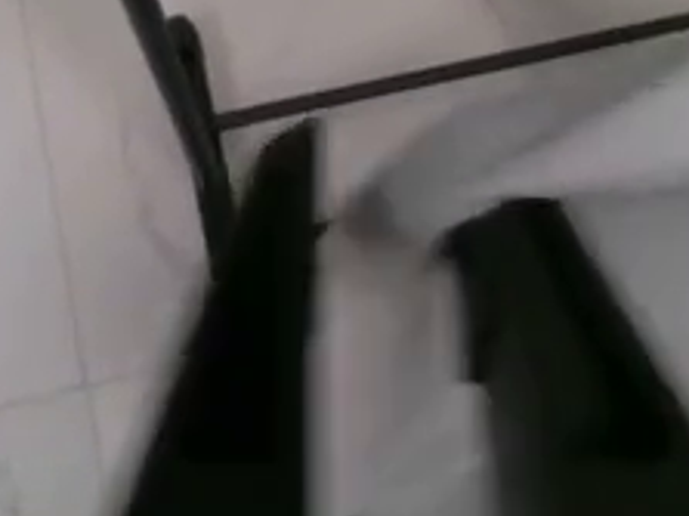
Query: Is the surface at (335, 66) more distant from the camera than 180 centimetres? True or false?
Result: False
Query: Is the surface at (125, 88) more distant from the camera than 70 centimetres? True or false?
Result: True
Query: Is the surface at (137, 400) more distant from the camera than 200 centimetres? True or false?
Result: False
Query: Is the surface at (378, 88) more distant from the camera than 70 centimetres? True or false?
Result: True
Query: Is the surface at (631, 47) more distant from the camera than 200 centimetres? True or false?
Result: False
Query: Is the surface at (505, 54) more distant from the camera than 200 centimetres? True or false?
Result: False
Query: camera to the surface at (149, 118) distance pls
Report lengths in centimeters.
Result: The camera is 109.5 centimetres from the surface at (149, 118).
